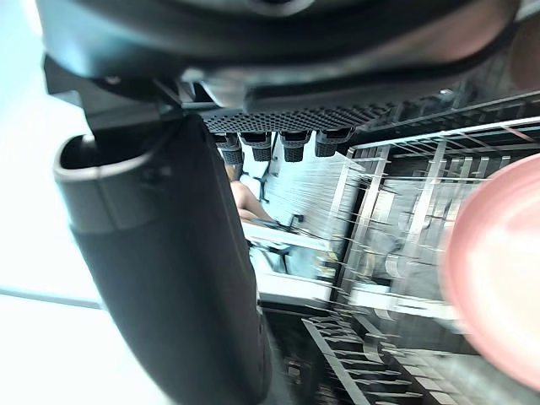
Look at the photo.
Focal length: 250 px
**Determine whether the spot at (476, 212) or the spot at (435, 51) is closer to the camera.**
spot at (435, 51)

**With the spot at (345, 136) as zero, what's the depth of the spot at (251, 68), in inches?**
-3.1

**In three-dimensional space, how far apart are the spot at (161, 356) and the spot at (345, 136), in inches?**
4.4

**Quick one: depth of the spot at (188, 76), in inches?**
1.9

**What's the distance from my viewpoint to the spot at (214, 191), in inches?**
2.5

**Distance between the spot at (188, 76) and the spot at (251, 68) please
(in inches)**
0.5

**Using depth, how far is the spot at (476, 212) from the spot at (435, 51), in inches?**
11.1

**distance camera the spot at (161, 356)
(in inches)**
2.5

